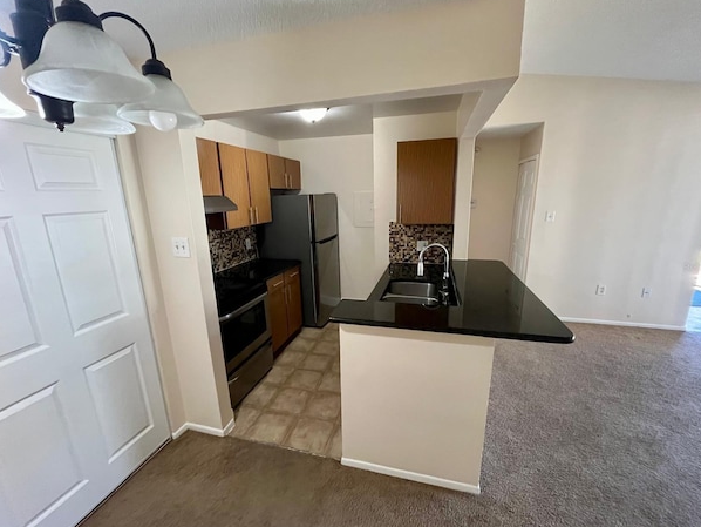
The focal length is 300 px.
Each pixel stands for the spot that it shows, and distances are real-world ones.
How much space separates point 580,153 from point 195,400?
4294mm

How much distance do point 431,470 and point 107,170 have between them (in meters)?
2.38

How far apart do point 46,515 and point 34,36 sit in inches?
76.6

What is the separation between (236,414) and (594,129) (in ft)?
14.3

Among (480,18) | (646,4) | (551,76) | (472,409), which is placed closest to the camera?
(480,18)

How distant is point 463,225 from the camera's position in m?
2.87

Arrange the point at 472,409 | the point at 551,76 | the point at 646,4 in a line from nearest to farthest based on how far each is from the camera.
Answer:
the point at 472,409 → the point at 646,4 → the point at 551,76

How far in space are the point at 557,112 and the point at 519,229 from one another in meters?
1.37

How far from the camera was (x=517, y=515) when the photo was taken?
58.9 inches

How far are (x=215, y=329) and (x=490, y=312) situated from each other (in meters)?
1.65

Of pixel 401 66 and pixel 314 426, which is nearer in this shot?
pixel 401 66

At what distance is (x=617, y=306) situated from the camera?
3471 millimetres

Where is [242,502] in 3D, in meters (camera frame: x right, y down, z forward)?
(-0.58, 1.28, 1.59)

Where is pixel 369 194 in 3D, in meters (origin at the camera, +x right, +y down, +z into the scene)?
(0.26, -0.92, 3.99)

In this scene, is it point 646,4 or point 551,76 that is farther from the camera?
point 551,76

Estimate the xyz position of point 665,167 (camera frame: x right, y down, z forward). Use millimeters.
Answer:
(3249, -991, 3095)

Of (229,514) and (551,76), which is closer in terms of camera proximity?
(229,514)

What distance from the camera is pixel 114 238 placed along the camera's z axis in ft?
5.36

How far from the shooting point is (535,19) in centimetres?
203

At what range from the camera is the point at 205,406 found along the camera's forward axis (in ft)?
6.65

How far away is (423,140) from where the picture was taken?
2.82 meters

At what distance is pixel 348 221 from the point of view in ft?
13.6

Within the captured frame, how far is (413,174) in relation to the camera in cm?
276
